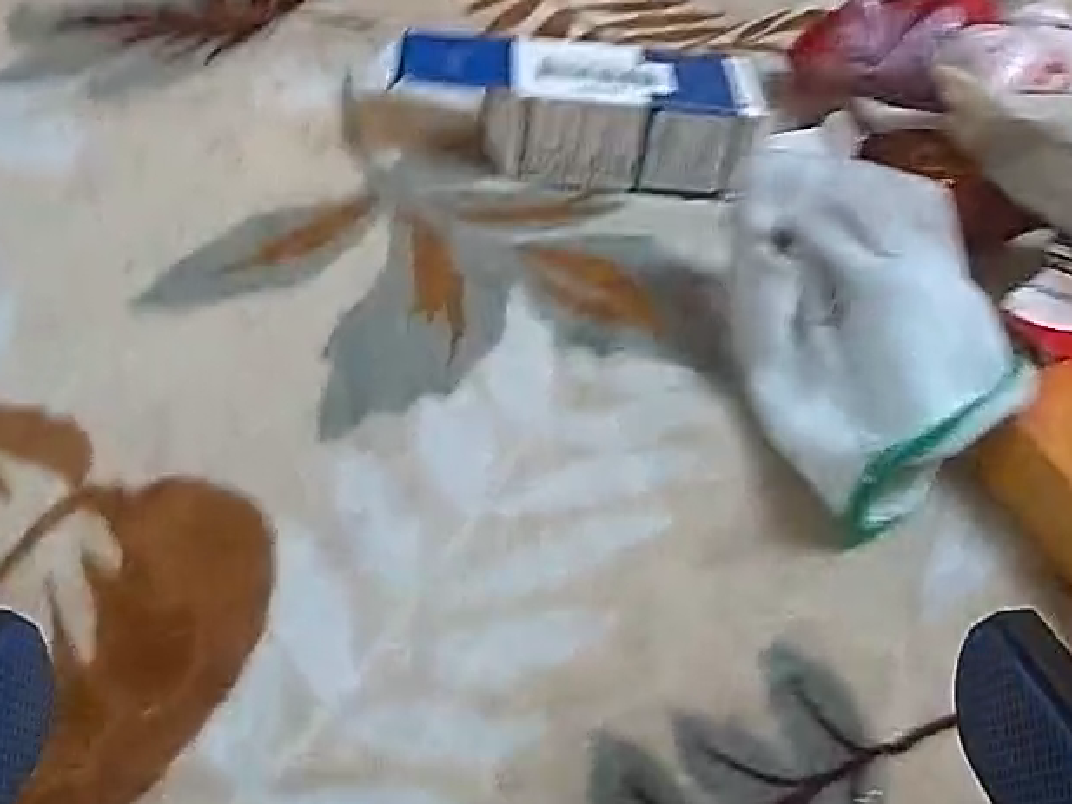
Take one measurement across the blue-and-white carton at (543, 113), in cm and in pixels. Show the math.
Real span ≈ 13.3 cm
Opposite edges: (352, 95), (759, 134)
Span in pixels = √((759 - 352)² + (134 - 95)²) = 409 px
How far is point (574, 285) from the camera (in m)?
0.289
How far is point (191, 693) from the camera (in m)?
0.177
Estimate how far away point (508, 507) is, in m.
0.223
